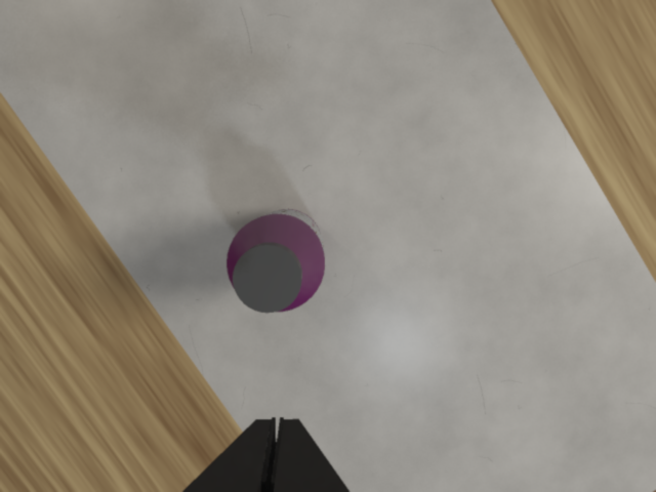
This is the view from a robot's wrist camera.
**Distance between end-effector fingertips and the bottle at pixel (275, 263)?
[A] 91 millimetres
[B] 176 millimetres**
A

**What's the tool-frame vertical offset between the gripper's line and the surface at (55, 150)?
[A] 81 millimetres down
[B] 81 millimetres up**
B

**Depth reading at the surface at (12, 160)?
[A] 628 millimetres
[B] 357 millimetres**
B

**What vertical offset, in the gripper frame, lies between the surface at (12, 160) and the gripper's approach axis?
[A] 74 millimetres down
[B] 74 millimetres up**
B

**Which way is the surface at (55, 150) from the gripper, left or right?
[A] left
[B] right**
A

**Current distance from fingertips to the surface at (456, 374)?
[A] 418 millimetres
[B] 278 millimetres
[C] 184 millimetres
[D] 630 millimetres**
B

